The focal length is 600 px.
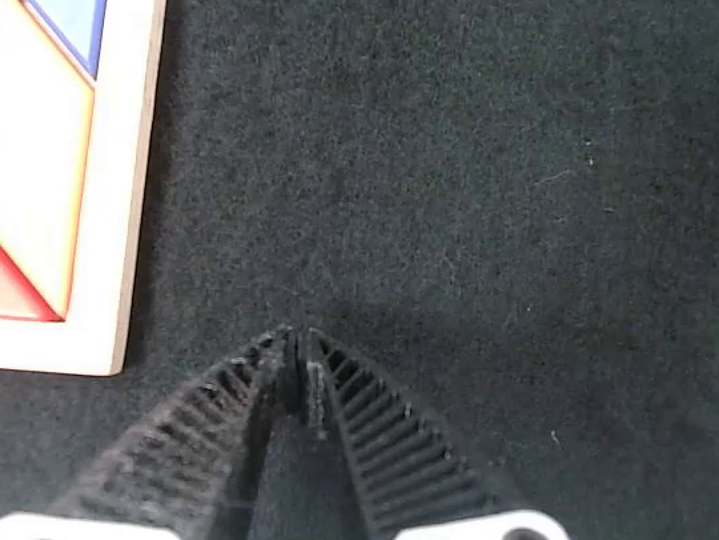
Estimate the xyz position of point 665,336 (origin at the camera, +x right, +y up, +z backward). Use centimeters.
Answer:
(7.0, -1.5, -14.3)

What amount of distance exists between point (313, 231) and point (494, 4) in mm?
68

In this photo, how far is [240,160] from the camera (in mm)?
137

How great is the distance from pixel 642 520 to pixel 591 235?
65mm

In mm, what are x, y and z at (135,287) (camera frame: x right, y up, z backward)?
(-50, -4, -134)

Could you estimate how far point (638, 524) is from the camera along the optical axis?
140mm

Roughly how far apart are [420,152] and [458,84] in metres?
0.018

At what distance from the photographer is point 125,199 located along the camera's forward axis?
0.128 m

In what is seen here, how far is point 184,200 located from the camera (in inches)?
5.32

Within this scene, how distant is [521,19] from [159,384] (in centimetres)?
11.9

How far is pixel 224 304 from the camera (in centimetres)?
13.5

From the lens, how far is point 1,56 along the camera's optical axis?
130 mm

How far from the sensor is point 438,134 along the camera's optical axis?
0.463 feet

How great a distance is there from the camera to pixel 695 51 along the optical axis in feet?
0.482

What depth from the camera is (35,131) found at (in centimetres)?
12.8

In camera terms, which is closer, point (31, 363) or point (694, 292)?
point (31, 363)

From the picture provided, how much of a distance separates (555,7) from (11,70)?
125mm

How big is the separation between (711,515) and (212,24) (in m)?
0.161

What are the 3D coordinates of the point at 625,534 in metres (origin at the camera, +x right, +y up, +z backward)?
(0.060, -0.060, -0.141)
